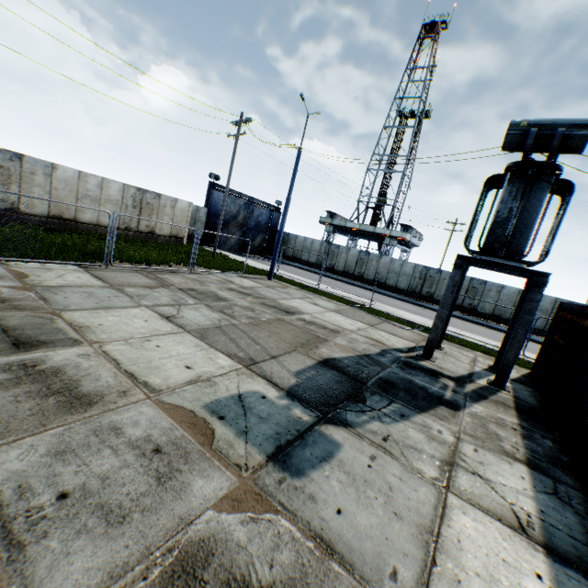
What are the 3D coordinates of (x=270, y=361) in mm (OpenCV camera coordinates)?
(-542, 1561, 6797)

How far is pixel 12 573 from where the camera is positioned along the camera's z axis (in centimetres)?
215

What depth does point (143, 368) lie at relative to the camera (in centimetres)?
520

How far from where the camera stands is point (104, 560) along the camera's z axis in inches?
93.0

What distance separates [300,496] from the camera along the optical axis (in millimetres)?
3416

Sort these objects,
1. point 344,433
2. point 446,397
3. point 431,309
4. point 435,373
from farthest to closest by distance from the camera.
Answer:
point 431,309
point 435,373
point 446,397
point 344,433

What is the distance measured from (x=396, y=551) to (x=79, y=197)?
21.0 m

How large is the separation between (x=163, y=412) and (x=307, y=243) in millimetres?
32961

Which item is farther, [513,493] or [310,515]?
[513,493]

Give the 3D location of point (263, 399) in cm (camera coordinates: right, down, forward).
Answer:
(-54, 186, 520)

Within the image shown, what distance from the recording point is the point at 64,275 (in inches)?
365

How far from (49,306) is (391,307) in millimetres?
18060

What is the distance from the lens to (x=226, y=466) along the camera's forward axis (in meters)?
3.58

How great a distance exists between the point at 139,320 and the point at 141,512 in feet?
17.2

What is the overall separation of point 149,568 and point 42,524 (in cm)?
101

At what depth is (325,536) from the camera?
302 centimetres

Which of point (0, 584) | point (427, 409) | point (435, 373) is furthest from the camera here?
point (435, 373)

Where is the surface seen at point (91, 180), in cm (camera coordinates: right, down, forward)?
(-1182, -662, 1716)

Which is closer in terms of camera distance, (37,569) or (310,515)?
(37,569)

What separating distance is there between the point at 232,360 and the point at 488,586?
496 cm

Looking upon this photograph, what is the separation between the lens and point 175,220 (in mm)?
22109

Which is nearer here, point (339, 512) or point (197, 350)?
point (339, 512)

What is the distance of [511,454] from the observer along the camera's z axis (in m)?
5.45
